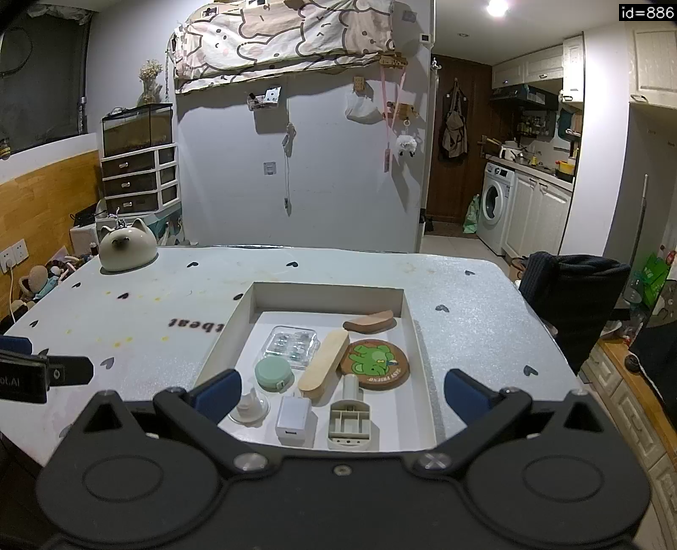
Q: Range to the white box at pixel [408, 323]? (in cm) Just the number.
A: 47.9
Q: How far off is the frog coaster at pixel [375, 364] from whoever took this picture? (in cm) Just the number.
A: 43.0
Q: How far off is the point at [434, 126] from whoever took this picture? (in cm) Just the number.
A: 283.1
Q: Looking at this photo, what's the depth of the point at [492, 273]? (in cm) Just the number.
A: 71.5
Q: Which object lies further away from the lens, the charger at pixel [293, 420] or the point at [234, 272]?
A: point at [234, 272]
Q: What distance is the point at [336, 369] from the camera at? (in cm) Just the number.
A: 43.0
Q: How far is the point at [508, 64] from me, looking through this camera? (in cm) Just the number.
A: 211.9
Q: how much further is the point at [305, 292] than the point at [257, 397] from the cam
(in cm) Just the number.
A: 18.4
